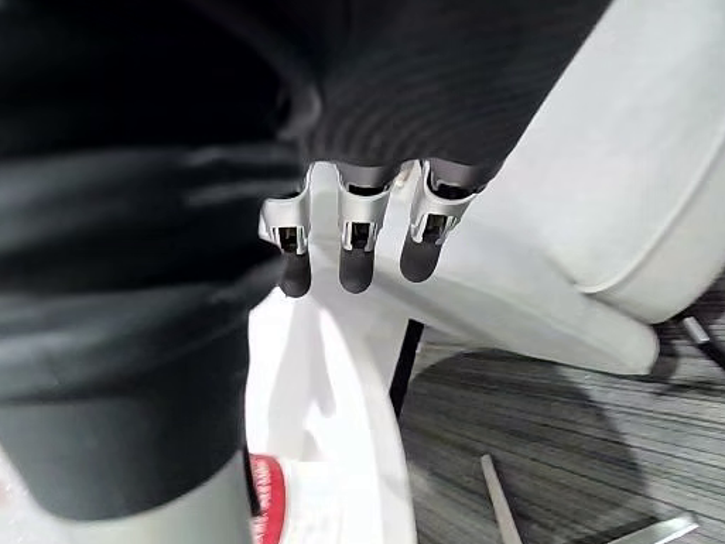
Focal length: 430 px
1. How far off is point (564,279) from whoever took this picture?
about 39.4 cm
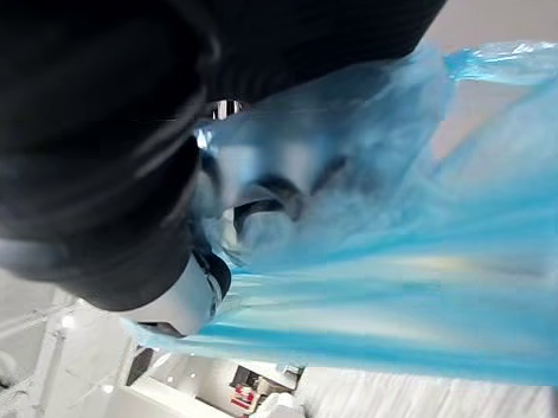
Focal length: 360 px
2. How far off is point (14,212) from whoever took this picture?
about 4.7 cm
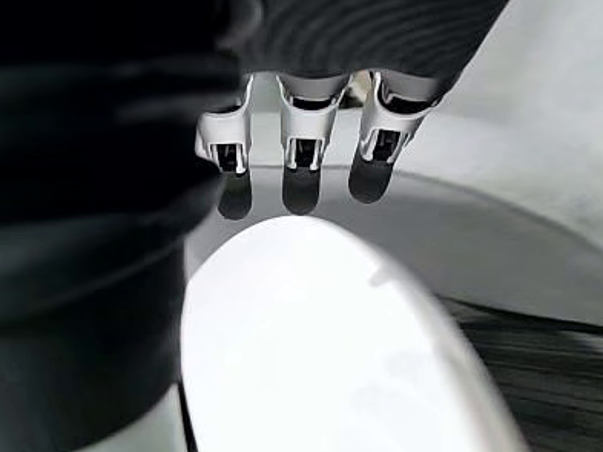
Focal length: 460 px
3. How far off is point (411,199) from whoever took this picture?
about 31.4 cm
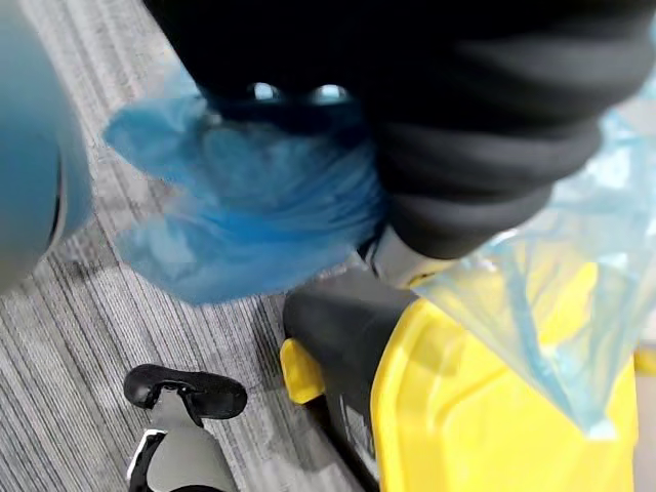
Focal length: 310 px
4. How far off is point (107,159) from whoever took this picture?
about 49.4 cm
